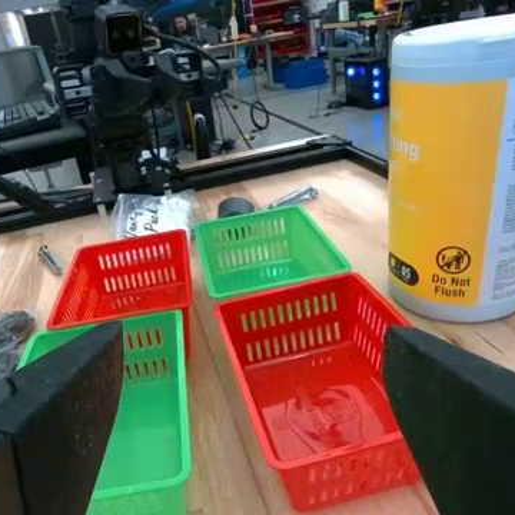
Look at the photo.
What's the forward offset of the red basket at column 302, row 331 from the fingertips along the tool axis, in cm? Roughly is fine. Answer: 22
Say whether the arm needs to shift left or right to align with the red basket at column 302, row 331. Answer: right
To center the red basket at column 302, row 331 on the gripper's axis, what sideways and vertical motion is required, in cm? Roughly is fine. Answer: right by 6, down by 12
